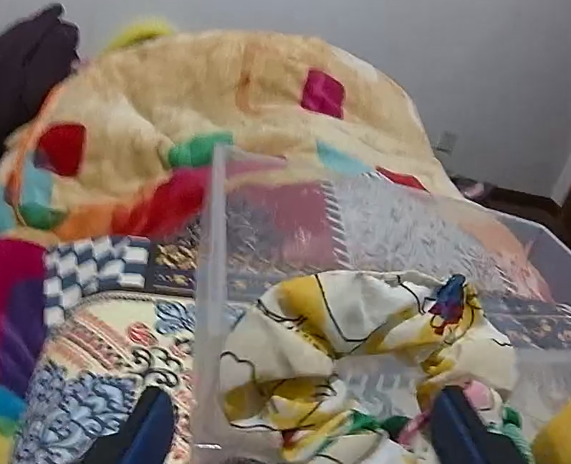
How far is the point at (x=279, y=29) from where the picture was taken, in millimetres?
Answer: I'd estimate 1483 millimetres.
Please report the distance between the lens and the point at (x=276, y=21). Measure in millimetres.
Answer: I'd say 1464 millimetres.
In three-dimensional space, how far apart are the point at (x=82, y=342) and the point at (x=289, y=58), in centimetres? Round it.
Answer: Best guess: 69 centimetres.
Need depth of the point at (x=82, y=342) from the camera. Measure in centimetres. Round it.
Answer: The point at (x=82, y=342) sits about 20 centimetres away.
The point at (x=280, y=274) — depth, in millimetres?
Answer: Somewhere near 288 millimetres.
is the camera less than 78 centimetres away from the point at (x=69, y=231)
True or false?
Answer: True.
